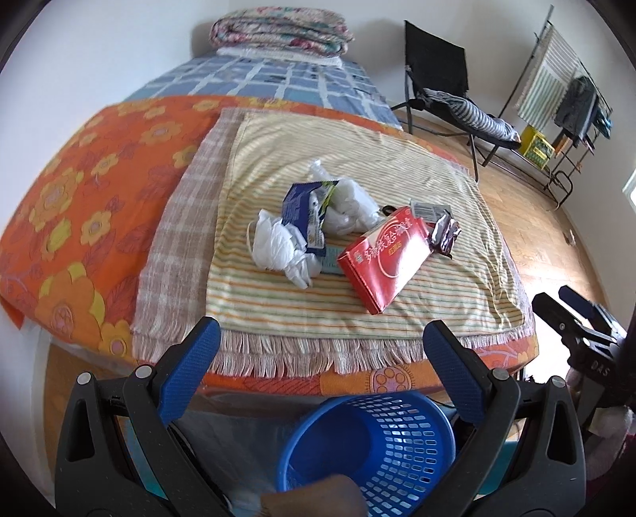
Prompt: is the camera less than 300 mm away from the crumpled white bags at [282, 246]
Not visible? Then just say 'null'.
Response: yes

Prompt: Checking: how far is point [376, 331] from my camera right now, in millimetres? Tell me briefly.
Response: The depth at point [376, 331] is 263 mm.

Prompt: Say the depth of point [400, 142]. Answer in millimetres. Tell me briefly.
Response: The depth of point [400, 142] is 544 mm.

